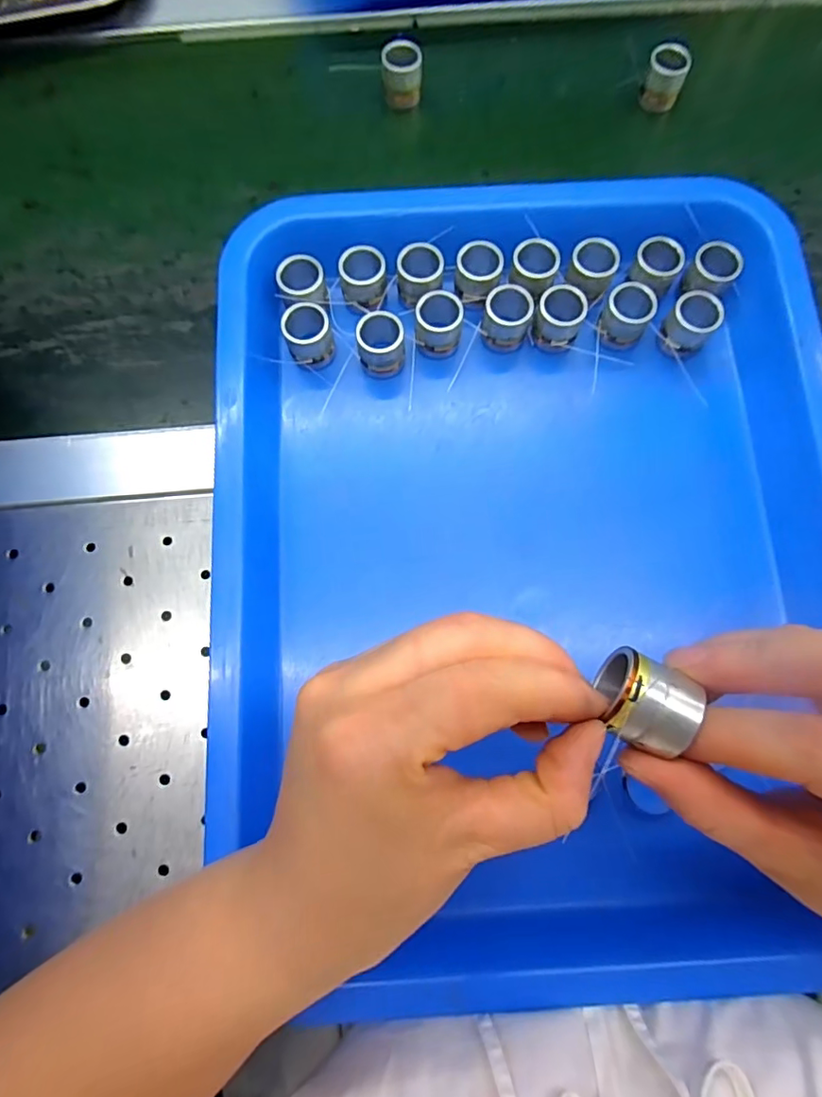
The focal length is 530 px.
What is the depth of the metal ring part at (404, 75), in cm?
34.1
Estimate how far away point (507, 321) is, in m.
0.27
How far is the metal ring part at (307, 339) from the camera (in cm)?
28.4
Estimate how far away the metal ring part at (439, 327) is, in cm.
28.5
